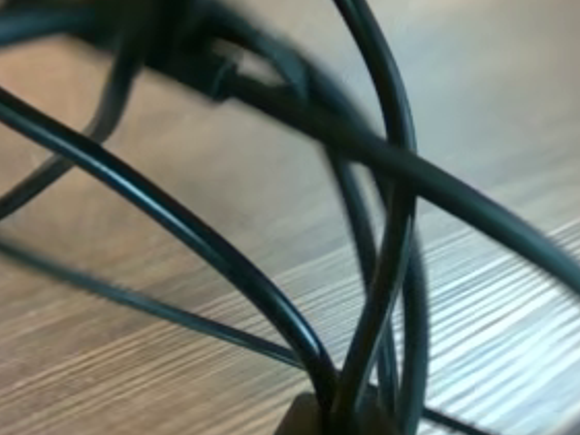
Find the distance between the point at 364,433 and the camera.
7.9 cm

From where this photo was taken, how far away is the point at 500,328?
32.6 cm

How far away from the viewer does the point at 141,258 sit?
23.5 cm

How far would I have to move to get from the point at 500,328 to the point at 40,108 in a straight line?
23.1 cm

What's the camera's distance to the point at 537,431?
35.1 cm

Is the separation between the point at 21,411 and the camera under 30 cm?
yep

